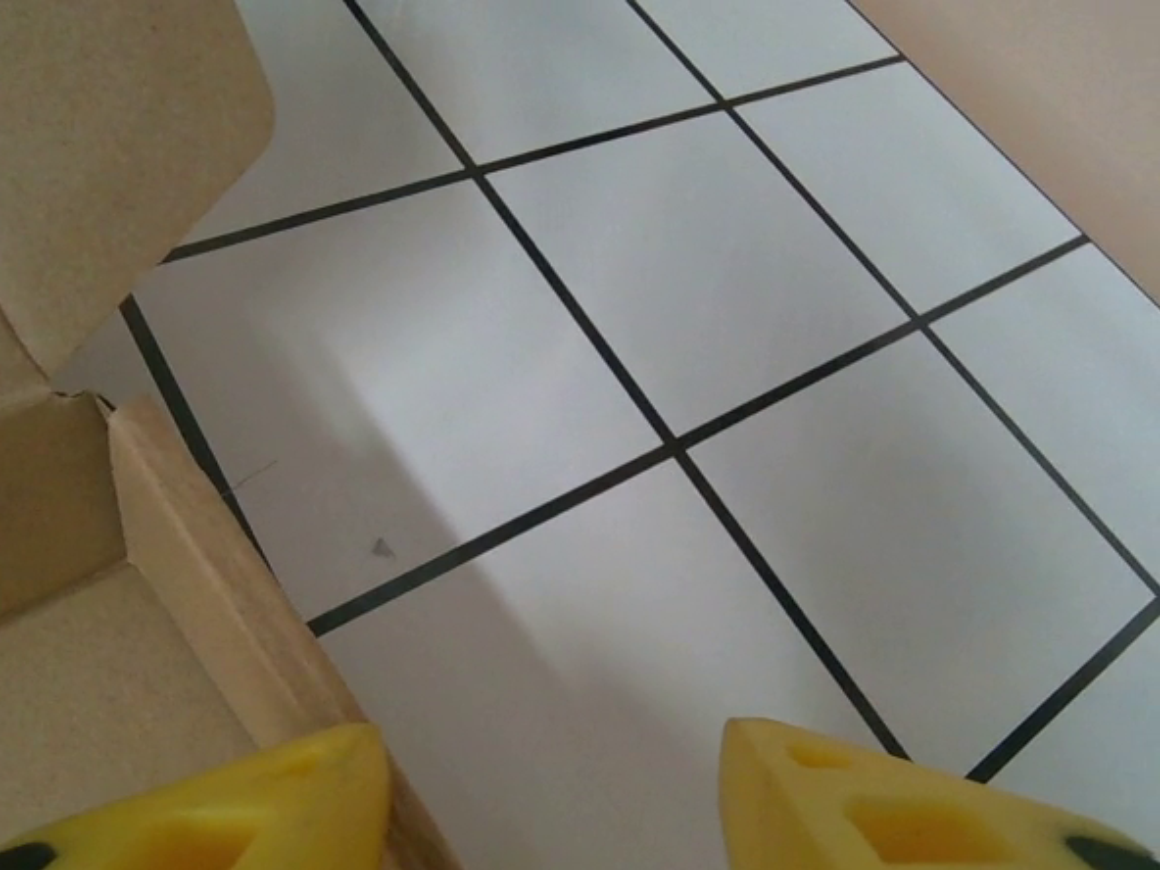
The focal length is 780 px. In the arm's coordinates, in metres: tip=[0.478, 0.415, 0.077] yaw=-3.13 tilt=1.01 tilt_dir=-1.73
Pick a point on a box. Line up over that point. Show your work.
Box: at (106, 645)
Where the gripper would land: (468, 822)
Gap right in the image: about -0.068 m
Gap up in the image: about 0.028 m
Image right, in the arm's axes = (cos(yaw), sin(yaw)) = (cos(-3.13), sin(-3.13)) = (-1.000, -0.012)
Image up, in the arm's axes = (-sin(yaw), cos(yaw)) = (0.012, -1.000)
Move = gap right * image right + gap up * image up = -0.068 * (-1.000, -0.012) + 0.028 * (0.012, -1.000) = (0.068, -0.027) m
Target = tip + move = (0.478, 0.415) + (0.068, -0.027) = (0.546, 0.388) m
Distance to move = sqrt(0.068^2 + (-0.027)^2) = 0.073 m
Lined up before moving (within 0.02 m)? 0.073 >= 0.02, so no
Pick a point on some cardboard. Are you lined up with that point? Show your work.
Cardboard: at (1055, 77)
Where the gripper would land: (468, 822)
Gap right in the image: about 0.196 m
Gap up in the image: about 0.241 m
Image right, in the arm's axes = (cos(yaw), sin(yaw)) = (cos(-3.13), sin(-3.13)) = (-1.000, -0.012)
Image up, in the arm's axes = (-sin(yaw), cos(yaw)) = (0.012, -1.000)
Move = gap right * image right + gap up * image up = 0.196 * (-1.000, -0.012) + 0.241 * (0.012, -1.000) = (-0.193, -0.243) m
Target = tip + move = (0.478, 0.415) + (-0.193, -0.243) = (0.285, 0.172) m
Distance to move = sqrt((-0.193)^2 + (-0.243)^2) = 0.310 m
Lined up (within 0.02 m)? 0.310 >= 0.02, so no
